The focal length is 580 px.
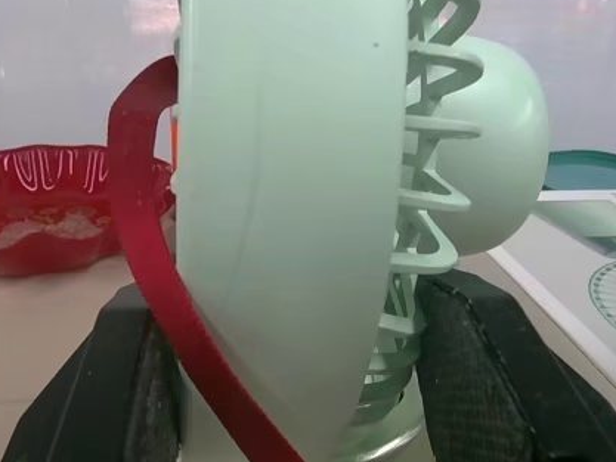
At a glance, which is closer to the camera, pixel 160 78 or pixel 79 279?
pixel 160 78

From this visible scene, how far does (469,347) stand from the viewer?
7.5 centimetres

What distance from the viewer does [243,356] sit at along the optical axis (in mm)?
70

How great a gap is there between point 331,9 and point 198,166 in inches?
0.92

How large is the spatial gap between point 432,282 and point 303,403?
2.7cm

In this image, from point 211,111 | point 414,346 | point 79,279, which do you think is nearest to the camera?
point 211,111

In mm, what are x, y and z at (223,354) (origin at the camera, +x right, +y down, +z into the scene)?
(-10, 15, 69)

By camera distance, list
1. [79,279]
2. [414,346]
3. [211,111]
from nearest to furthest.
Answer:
[211,111] < [414,346] < [79,279]

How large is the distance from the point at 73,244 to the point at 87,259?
17mm

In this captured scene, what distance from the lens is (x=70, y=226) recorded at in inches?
18.41

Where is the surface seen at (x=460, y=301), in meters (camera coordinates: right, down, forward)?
(0.020, 0.010, 0.080)

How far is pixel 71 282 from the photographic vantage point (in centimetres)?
39.0

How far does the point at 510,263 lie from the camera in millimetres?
384

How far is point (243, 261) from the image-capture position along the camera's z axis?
0.07 meters

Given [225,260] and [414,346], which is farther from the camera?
[414,346]

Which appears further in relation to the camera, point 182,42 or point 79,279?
point 79,279

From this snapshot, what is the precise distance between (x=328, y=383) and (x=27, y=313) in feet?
1.09

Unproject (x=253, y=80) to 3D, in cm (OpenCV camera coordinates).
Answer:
(-0.6, -1.7, 6.6)

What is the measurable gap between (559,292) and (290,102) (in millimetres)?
330

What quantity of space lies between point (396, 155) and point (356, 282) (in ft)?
0.05

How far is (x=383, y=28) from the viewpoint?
2.66 inches

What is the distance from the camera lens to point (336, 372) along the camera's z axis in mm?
72

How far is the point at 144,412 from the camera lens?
2.46 inches
